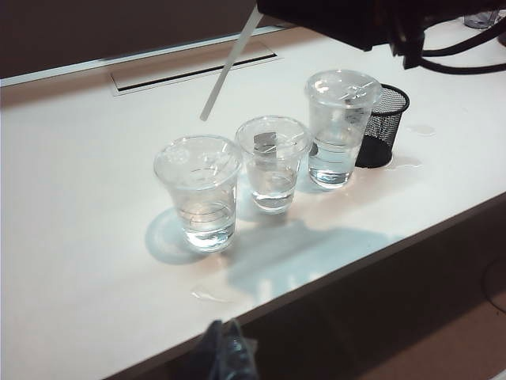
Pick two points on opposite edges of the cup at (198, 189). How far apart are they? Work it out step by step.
True size ~ 14.2 cm
Opposite edges: (198, 135), (198, 250)
Apparent size = 250 - 135 = 115 px
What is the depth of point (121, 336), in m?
0.374
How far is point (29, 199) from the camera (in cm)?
52.0
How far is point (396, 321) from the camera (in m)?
1.180
